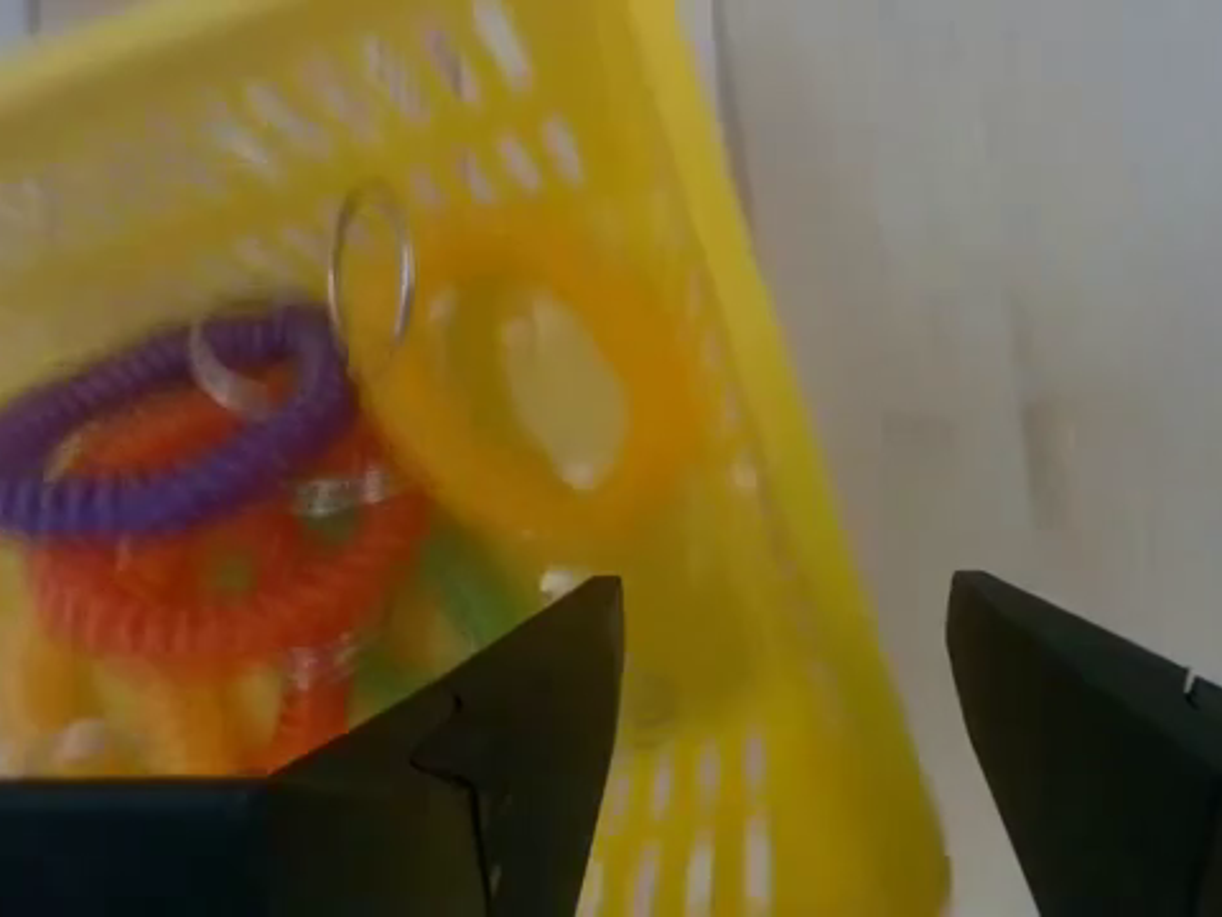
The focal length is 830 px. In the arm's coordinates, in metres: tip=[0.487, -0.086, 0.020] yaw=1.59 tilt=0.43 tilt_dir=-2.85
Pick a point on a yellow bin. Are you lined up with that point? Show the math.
Yellow bin: at (136, 166)
Going straight down, the gripper lands at: (802, 594)
Gap right in the image ≈ -0.115 m
Gap up in the image ≈ 0.073 m
Image right, in the arm's axes = (cos(yaw), sin(yaw)) = (cos(1.59), sin(1.59)) = (-0.019, 1.000)
Image up, in the arm's axes = (-sin(yaw), cos(yaw)) = (-1.000, -0.019)
Move = gap right * image right + gap up * image up = -0.115 * (-0.019, 1.000) + 0.073 * (-1.000, -0.019) = (-0.071, -0.116) m
New position = tip + move = (0.487, -0.086) + (-0.071, -0.116) = (0.416, -0.202) m
Distance to move = sqrt((-0.071)^2 + (-0.116)^2) = 0.136 m
Lined up (within 0.02 m)? 0.136 >= 0.02, so no
